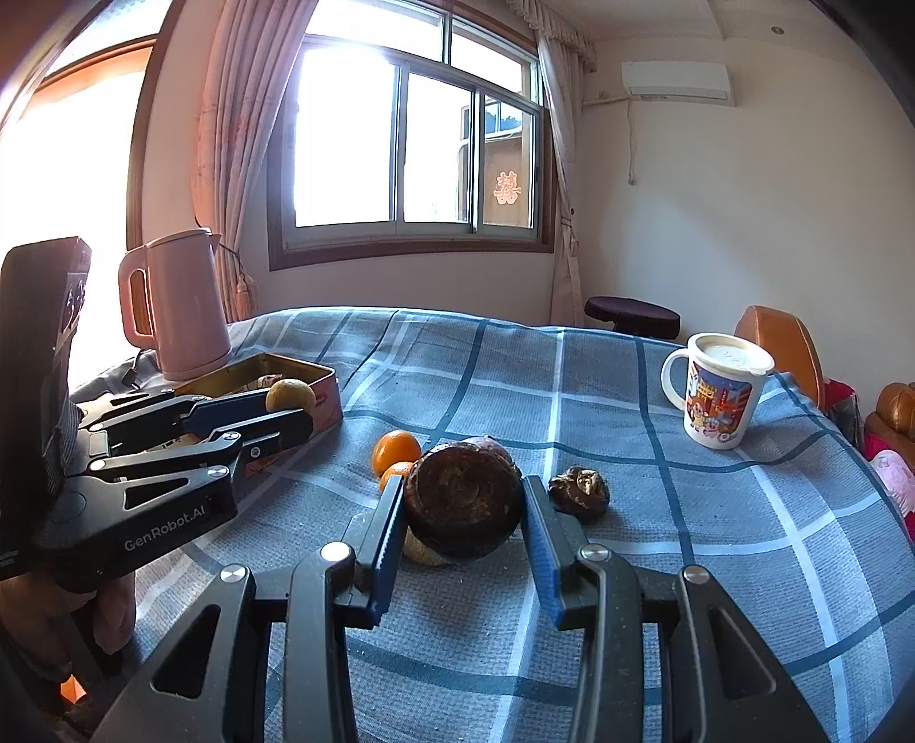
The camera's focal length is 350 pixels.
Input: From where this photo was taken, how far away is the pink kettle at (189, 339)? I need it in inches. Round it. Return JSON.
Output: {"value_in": 16}
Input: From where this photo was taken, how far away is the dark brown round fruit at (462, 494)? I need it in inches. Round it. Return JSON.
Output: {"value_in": 4}
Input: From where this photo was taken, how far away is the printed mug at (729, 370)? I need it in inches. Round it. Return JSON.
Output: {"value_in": 10}
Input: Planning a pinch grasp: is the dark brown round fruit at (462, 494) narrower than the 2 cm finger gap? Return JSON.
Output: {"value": false}
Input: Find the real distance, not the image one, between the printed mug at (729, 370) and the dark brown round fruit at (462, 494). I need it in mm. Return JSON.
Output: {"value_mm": 284}
